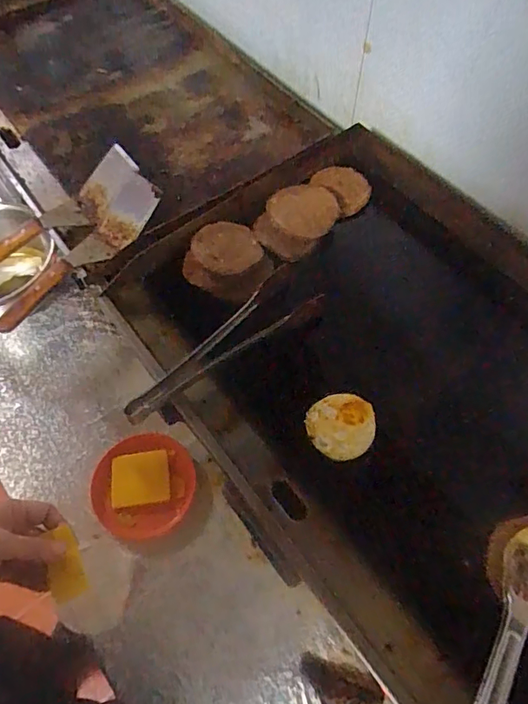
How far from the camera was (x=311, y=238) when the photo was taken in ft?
2.274

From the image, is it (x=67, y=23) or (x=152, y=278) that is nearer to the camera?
(x=152, y=278)

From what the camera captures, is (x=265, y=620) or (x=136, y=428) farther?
(x=136, y=428)

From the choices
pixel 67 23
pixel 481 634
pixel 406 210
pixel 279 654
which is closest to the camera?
pixel 481 634

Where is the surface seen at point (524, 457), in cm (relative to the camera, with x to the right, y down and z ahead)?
(30.7, 12.4, 57.7)

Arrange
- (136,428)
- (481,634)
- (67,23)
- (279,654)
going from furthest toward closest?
(67,23), (136,428), (279,654), (481,634)

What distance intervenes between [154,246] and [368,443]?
1.272 feet

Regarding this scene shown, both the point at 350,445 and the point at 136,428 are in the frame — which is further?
the point at 136,428

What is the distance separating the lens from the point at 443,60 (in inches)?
27.29

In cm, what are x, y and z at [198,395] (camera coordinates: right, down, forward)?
(-7.9, 5.2, 59.3)

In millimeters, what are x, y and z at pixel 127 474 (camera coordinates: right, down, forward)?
(-197, 176, 706)

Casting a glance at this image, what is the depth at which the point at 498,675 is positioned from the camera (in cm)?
43.4

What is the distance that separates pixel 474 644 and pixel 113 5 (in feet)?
3.778

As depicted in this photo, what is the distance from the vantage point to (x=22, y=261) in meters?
0.885

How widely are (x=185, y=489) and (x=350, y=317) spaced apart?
0.336 m

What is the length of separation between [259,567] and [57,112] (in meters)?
0.875

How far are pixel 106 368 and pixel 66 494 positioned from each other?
203mm

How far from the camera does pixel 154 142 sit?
2.742ft

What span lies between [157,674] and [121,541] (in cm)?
16.6

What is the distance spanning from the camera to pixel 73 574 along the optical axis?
19.55 inches

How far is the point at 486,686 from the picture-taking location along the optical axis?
42.9cm

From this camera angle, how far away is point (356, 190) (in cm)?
73.9

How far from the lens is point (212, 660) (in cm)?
60.3
